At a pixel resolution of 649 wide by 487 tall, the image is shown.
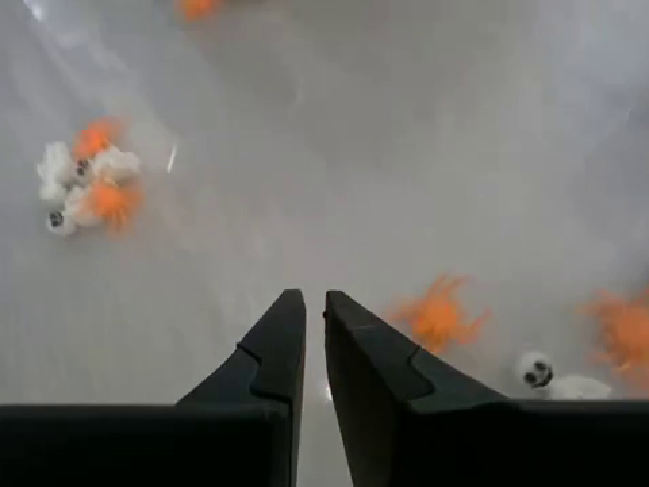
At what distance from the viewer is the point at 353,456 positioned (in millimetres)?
84

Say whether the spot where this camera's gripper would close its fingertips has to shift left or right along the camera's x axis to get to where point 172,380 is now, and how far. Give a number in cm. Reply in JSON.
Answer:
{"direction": "left", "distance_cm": 6.3}

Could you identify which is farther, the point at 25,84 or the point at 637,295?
the point at 25,84

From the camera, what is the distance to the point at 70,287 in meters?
0.20

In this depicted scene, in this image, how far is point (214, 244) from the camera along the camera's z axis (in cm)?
19.1

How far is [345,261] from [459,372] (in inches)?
4.22

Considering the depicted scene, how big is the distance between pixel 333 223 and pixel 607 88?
11.4 cm

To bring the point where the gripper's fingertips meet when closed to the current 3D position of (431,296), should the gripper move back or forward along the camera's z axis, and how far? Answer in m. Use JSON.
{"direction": "forward", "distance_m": 0.055}

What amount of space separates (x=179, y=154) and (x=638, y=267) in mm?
190

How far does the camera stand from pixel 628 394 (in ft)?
0.46

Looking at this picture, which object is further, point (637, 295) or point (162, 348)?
point (162, 348)

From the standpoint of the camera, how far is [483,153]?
176 mm

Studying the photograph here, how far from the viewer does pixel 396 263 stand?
6.73 inches

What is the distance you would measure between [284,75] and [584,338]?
6.45 inches

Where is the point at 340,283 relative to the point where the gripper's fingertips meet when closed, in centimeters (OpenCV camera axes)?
(0.6, -0.3, 6.4)

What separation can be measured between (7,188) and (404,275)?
0.734 ft

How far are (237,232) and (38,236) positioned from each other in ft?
0.38

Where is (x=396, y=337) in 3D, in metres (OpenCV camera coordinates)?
(0.013, 0.017, 0.081)

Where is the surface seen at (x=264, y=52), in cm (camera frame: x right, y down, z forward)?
(-3.0, -9.6, 21.7)

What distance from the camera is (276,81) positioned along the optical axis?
21.0 cm

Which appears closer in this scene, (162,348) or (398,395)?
(398,395)

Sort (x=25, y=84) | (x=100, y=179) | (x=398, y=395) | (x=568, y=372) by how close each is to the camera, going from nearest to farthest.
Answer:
(x=398, y=395), (x=568, y=372), (x=100, y=179), (x=25, y=84)

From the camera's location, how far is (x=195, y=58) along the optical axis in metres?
0.23

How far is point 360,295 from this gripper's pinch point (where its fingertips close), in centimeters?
6.2

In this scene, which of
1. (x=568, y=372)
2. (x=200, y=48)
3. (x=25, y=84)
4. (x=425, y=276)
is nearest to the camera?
(x=568, y=372)

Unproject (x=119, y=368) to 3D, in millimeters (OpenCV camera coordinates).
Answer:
(-89, 55, 183)

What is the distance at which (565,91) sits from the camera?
6.96 inches
